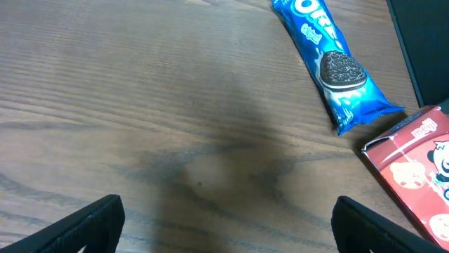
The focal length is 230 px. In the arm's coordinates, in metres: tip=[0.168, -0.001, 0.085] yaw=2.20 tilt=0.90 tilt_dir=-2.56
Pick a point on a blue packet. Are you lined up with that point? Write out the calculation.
Blue packet: at (358, 102)
Where the gripper would land if lowered straight down: (216, 220)
Error right in the image ~ 0.120 m
Error up in the image ~ 0.095 m
Image right, in the arm's axes = (cos(yaw), sin(yaw)) = (cos(2.20), sin(2.20)) = (-0.589, 0.808)
Image up, in the arm's axes = (-sin(yaw), cos(yaw)) = (-0.808, -0.589)
Move = error right * image right + error up * image up = 0.120 * (-0.589, 0.808) + 0.095 * (-0.808, -0.589) = (-0.147, 0.041) m
New position = tip + move = (0.168, -0.001) + (-0.147, 0.041) = (0.021, 0.040) m
Length of the move = sqrt((-0.147)**2 + 0.041**2) = 0.153 m
Lined up (within 0.02 m)? 0.153 >= 0.02, so no
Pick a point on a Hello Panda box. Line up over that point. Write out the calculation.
Hello Panda box: at (407, 153)
Where the gripper would land if lowered straight down: (216, 220)
Error right in the image ~ 0.146 m
Error up in the image ~ 0.048 m
Image right, in the arm's axes = (cos(yaw), sin(yaw)) = (cos(2.20), sin(2.20)) = (-0.589, 0.808)
Image up, in the arm's axes = (-sin(yaw), cos(yaw)) = (-0.808, -0.589)
Move = error right * image right + error up * image up = 0.146 * (-0.589, 0.808) + 0.048 * (-0.808, -0.589) = (-0.125, 0.090) m
New position = tip + move = (0.168, -0.001) + (-0.125, 0.090) = (0.043, 0.089) m
Length of the move = sqrt((-0.125)**2 + 0.090**2) = 0.154 m
Lined up to begin with (within 0.02 m)? 0.154 >= 0.02, so no
